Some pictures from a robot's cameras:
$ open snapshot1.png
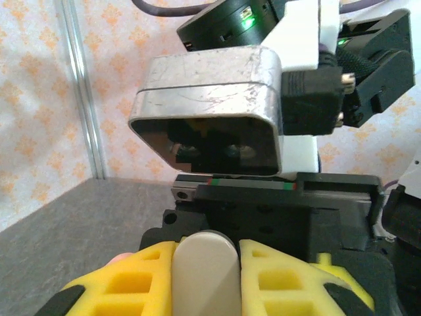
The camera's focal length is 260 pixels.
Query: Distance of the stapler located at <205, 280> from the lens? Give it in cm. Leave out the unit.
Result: 7.8
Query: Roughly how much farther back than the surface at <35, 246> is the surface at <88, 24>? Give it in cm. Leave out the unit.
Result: 19.5
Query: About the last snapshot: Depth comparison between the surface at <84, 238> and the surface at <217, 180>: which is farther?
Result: surface at <84, 238>
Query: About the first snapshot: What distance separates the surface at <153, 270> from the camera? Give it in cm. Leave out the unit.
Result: 7.1
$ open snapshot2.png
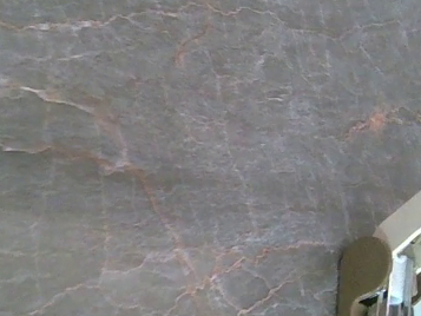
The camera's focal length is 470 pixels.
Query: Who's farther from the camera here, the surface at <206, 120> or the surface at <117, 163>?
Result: surface at <206, 120>
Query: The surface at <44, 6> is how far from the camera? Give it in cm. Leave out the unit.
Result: 16.2
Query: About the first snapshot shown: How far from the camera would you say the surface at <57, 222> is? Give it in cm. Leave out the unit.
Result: 58.7
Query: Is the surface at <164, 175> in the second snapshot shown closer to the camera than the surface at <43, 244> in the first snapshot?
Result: Yes
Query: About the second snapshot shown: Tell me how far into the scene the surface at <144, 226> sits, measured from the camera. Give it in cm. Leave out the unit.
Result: 15.8
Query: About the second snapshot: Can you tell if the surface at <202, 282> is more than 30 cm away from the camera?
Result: No
